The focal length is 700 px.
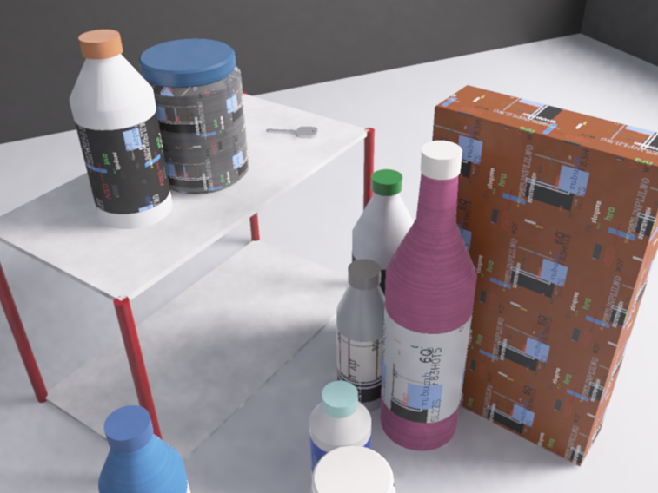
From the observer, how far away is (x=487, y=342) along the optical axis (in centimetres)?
64.5

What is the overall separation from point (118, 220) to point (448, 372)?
0.312 meters

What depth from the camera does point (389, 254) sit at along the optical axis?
680 millimetres

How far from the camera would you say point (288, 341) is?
0.788 metres

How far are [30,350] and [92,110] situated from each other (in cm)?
27.9

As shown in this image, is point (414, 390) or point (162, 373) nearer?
point (414, 390)

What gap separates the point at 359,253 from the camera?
69.5 centimetres

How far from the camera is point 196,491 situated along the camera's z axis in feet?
2.082

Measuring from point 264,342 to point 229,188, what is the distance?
0.212 metres

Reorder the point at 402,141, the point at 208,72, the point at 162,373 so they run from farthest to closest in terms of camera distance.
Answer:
the point at 402,141 > the point at 162,373 > the point at 208,72

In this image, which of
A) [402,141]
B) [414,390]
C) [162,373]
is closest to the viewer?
[414,390]

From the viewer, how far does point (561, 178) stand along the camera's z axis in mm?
519

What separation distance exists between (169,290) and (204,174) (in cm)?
28.9

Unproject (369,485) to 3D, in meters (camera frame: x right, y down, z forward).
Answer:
(0.031, 0.180, 0.524)

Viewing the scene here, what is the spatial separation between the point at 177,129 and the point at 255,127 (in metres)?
0.168

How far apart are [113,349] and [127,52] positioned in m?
0.641

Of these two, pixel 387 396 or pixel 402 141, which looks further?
pixel 402 141

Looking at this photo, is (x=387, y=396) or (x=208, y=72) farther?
(x=387, y=396)

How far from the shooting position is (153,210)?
0.599 m

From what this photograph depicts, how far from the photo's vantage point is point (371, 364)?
0.669 metres

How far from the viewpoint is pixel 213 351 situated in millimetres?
777

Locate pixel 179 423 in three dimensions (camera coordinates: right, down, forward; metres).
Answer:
(-0.148, 0.175, 0.694)

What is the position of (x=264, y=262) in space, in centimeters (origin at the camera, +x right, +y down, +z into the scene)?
(-8.4, 2.1, 91.1)
